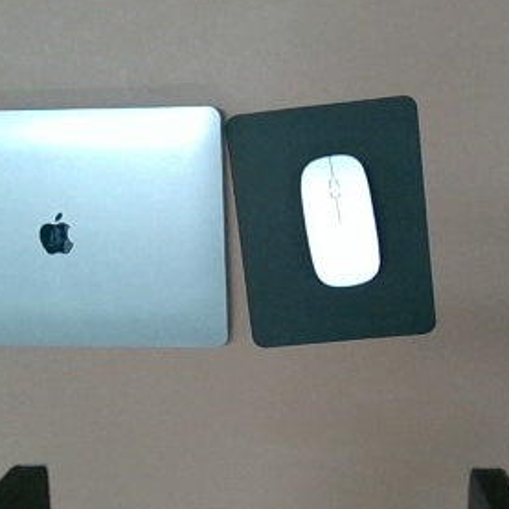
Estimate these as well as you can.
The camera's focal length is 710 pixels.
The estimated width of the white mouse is six centimetres.
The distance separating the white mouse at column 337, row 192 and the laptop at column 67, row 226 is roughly twenty-four centimetres.
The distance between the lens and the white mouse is sixty centimetres.
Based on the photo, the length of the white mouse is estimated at eleven centimetres.
